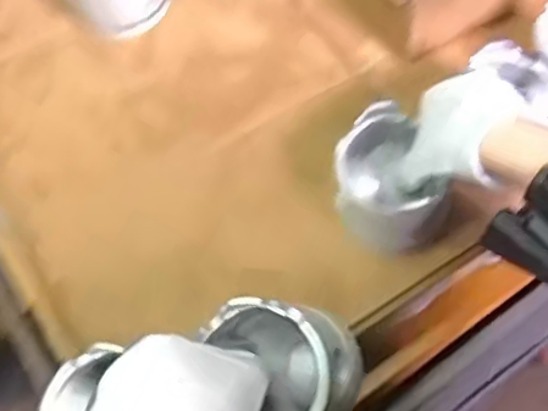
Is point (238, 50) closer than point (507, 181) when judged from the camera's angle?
No

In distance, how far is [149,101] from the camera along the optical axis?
709mm

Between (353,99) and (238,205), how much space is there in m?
0.146

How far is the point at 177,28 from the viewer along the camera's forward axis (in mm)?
729

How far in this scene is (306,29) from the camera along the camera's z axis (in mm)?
731

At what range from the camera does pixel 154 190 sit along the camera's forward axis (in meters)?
0.631

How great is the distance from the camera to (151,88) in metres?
0.721

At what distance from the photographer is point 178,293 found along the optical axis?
23.26 inches

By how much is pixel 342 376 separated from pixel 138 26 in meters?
0.412

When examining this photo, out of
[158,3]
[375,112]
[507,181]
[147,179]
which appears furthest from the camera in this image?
[158,3]

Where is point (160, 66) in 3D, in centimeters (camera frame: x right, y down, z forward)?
(-10.7, -13.3, 72.9)

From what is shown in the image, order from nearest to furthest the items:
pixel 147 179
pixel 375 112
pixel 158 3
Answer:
pixel 375 112 → pixel 147 179 → pixel 158 3

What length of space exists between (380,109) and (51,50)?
1.121 feet

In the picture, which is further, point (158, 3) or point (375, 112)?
point (158, 3)

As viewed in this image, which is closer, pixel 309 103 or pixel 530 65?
pixel 530 65

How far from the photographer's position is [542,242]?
0.457 m

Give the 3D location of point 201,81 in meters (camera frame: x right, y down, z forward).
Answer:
(-0.066, -0.116, 0.706)

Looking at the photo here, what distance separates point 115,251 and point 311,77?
23.0 cm

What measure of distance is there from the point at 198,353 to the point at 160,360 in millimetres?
21

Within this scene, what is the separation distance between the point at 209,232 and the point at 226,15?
24.2 centimetres

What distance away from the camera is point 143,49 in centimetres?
73.2

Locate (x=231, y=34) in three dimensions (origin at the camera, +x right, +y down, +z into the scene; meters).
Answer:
(-0.041, -0.167, 0.735)

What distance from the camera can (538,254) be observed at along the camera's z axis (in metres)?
0.463
